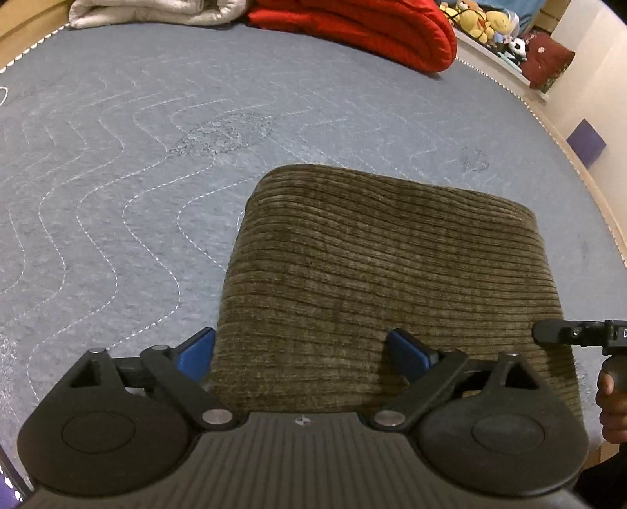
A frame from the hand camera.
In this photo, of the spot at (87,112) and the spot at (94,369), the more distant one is the spot at (87,112).
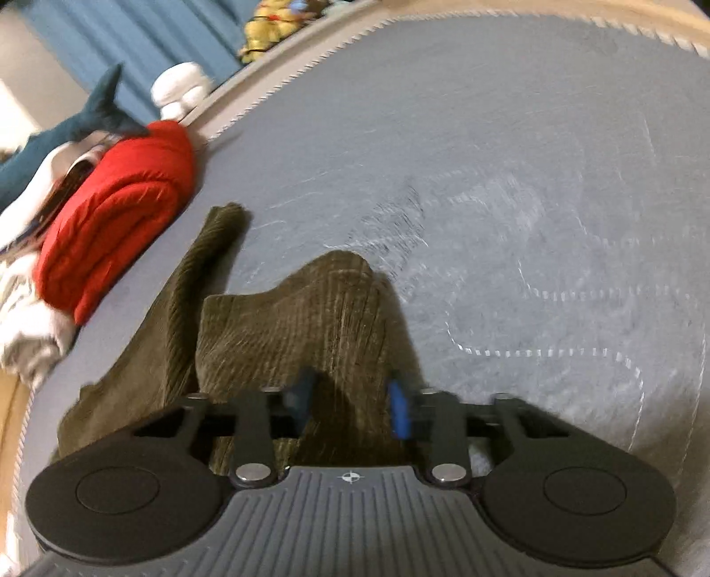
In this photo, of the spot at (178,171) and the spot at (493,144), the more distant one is the spot at (178,171).
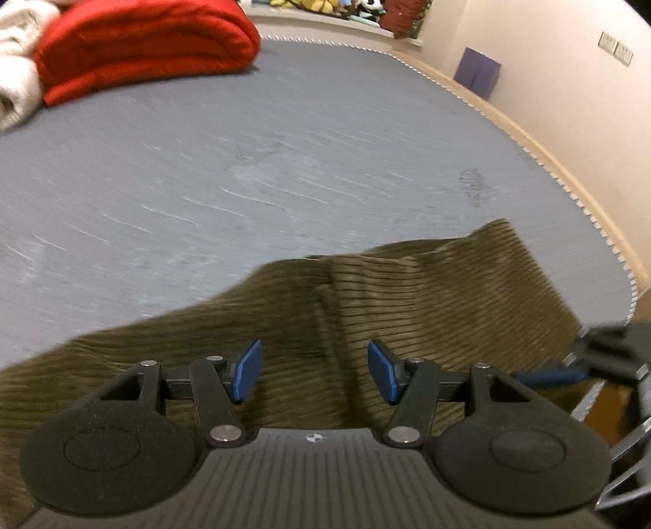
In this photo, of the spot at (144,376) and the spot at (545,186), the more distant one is the spot at (545,186).
